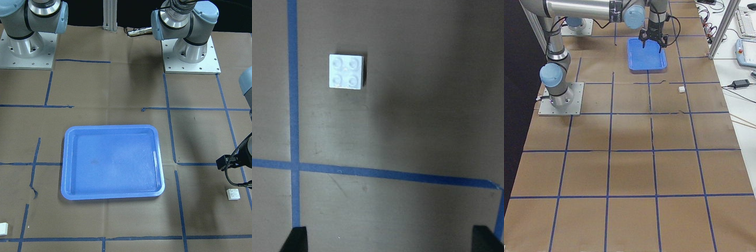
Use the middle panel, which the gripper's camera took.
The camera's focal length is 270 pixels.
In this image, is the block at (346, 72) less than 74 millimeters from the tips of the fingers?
No

